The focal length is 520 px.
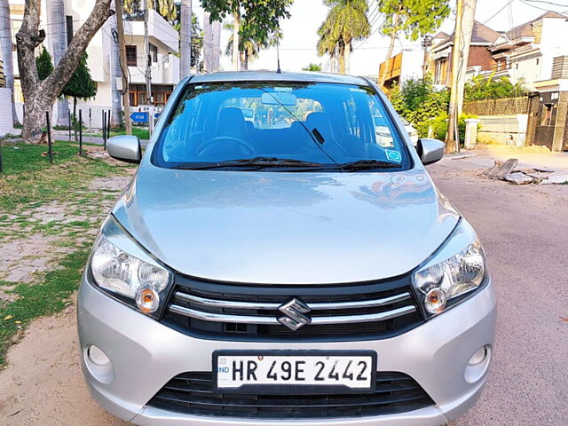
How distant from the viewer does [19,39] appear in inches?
550

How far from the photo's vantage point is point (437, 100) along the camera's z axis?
26.1 metres

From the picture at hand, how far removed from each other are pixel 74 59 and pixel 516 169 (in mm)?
11651

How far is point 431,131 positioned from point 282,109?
2205 centimetres

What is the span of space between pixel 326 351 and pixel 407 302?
346mm

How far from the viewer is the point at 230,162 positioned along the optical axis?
9.33ft

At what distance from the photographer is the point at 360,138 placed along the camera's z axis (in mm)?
3229

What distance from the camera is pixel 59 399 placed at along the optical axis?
8.29ft

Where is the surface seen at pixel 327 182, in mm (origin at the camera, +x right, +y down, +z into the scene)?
(215, -153, 2572)

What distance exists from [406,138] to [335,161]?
559 millimetres

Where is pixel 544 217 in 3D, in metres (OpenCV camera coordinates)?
(3.80, 0.07, 7.54)

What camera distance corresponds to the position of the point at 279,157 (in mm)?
2926

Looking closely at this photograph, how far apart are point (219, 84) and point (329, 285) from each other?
2158 millimetres

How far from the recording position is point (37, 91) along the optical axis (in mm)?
14047

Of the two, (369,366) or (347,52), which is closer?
(369,366)

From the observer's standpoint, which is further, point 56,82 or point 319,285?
point 56,82

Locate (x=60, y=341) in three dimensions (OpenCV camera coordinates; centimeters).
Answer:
(-136, 78, 315)

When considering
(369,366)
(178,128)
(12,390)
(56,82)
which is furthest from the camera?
(56,82)

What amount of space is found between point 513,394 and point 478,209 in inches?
228

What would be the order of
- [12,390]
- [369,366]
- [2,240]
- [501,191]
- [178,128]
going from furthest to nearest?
[501,191] > [2,240] > [178,128] > [12,390] > [369,366]

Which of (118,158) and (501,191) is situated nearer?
(118,158)

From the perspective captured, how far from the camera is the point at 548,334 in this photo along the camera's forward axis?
342 centimetres

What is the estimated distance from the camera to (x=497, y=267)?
494 centimetres
